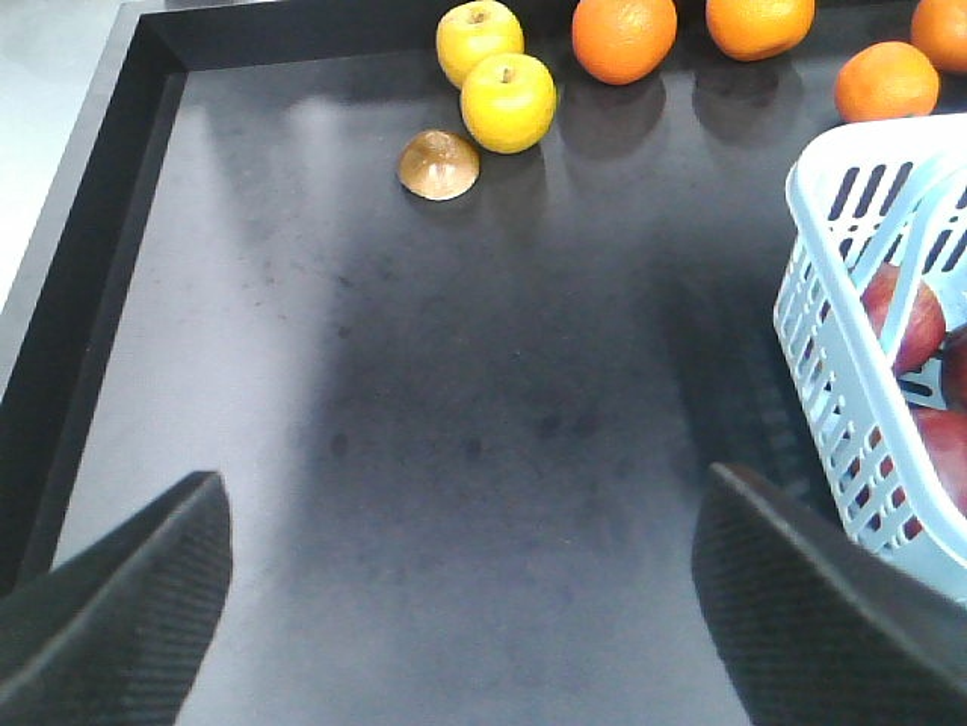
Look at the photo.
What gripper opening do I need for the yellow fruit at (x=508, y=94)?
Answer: That'd be about 7.7 cm.
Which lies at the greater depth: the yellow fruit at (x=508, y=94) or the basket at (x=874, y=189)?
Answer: The yellow fruit.
